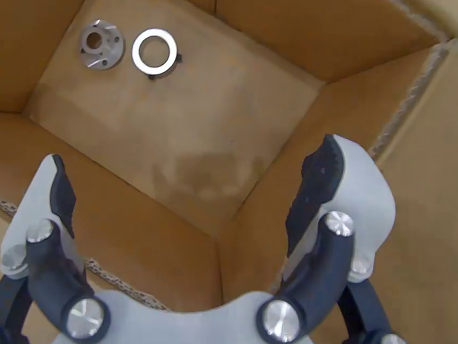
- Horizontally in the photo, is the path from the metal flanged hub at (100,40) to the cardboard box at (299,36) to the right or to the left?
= right
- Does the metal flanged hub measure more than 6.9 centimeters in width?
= no
